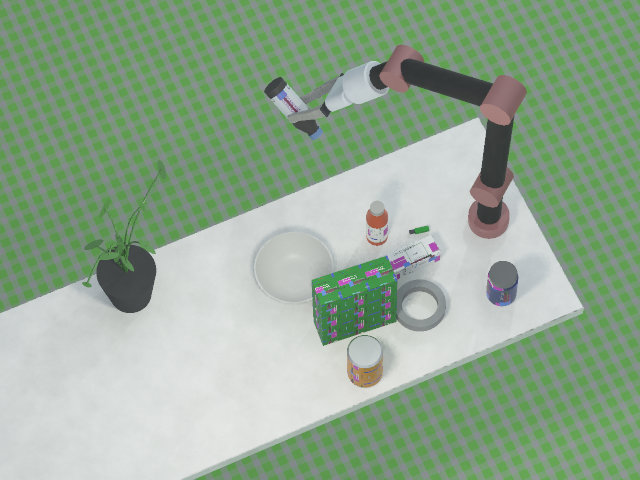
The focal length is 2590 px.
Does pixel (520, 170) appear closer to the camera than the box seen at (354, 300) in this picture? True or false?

False.

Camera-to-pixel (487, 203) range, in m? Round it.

Approximately 5.4 m.

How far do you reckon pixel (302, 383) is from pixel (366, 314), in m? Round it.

Approximately 0.2 m.

